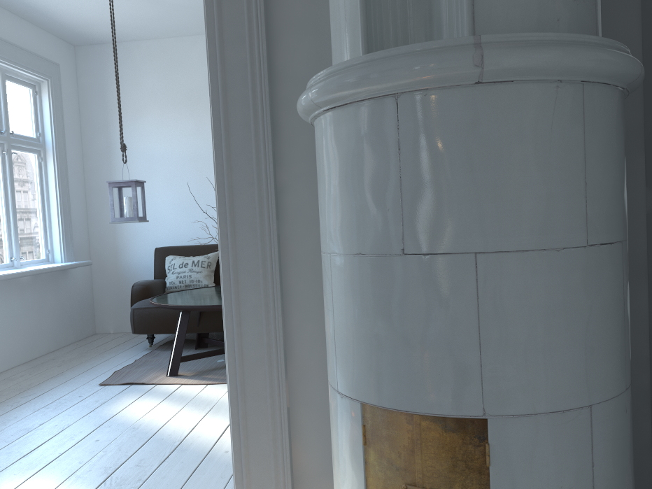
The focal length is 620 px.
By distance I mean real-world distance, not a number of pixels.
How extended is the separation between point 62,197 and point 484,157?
16.7ft

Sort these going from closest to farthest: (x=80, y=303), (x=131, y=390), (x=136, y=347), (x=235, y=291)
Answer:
(x=235, y=291) < (x=131, y=390) < (x=136, y=347) < (x=80, y=303)

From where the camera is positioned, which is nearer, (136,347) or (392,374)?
(392,374)

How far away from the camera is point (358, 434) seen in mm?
1339

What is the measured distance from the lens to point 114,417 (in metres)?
3.36

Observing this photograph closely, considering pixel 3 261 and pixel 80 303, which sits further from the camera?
pixel 80 303

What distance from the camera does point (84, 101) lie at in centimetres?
601

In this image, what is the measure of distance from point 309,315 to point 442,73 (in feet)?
3.04

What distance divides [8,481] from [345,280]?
2.05 m

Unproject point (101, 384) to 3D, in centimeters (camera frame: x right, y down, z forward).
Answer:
(-148, 92, 406)

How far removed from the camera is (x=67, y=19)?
5.23 meters

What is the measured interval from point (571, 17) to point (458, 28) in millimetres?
220

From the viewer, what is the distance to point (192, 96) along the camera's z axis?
590cm

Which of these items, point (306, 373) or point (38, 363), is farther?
point (38, 363)

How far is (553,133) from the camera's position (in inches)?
46.1

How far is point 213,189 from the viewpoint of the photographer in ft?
19.4

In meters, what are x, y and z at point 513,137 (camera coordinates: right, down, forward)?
(0.35, -0.20, 1.16)

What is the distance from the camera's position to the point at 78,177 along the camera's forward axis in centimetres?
594

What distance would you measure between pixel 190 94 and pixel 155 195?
103 centimetres

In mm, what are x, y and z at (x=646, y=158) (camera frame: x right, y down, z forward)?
(883, -237, 1730)

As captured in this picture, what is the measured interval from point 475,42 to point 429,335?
55 centimetres

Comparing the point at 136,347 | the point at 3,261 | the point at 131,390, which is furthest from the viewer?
the point at 136,347

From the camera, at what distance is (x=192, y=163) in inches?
234
